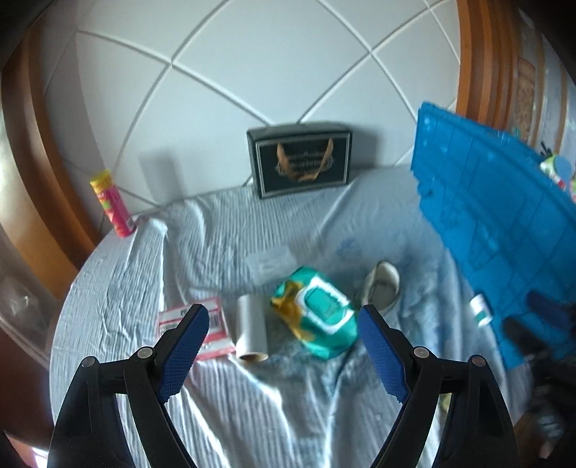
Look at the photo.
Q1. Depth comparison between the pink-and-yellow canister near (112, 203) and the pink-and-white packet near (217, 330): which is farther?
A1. the pink-and-yellow canister

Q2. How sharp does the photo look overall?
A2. Slightly soft and blurry

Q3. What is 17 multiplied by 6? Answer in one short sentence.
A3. 17 multiplied by 6 is 102.

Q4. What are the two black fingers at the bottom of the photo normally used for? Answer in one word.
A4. Gripping

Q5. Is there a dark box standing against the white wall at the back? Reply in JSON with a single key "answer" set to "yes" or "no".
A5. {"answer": "yes"}

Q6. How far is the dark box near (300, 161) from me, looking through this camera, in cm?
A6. roughly 56 centimeters

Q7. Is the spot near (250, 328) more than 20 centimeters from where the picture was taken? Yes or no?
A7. yes

